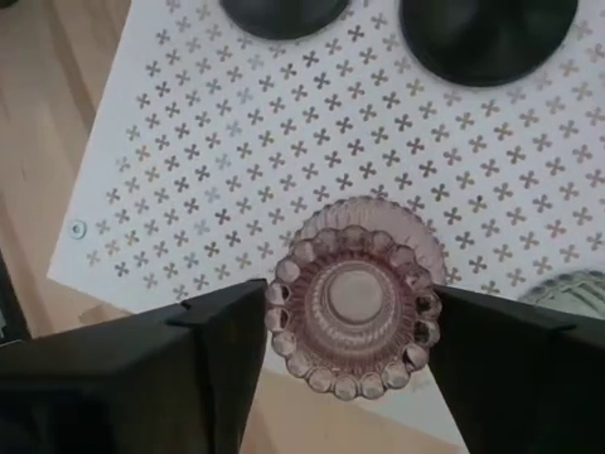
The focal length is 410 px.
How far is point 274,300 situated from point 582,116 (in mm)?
153

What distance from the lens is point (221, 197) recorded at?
190 millimetres

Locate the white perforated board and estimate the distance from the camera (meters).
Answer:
(217, 165), 0.191 meters

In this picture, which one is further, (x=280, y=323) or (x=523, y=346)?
(x=280, y=323)

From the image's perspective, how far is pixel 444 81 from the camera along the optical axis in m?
0.175

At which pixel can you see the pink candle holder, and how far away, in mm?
(353, 313), 92 mm

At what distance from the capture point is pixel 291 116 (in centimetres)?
18.6

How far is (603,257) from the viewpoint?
0.163 m

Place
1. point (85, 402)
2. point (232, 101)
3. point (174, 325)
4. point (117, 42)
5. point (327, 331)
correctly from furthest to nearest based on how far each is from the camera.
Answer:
point (117, 42), point (232, 101), point (327, 331), point (174, 325), point (85, 402)

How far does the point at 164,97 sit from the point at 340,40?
0.285ft

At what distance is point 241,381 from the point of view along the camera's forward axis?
8.2 centimetres

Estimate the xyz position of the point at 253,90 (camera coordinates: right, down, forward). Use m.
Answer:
(-0.022, -0.063, 0.189)

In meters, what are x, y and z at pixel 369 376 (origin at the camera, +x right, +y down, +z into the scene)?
(0.015, 0.033, 0.090)

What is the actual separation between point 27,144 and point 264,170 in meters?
0.319

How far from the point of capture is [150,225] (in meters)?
0.196

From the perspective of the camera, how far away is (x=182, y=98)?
194 mm

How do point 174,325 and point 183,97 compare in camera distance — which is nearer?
point 174,325

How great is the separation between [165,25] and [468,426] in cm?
20.4

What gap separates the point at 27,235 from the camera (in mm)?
384
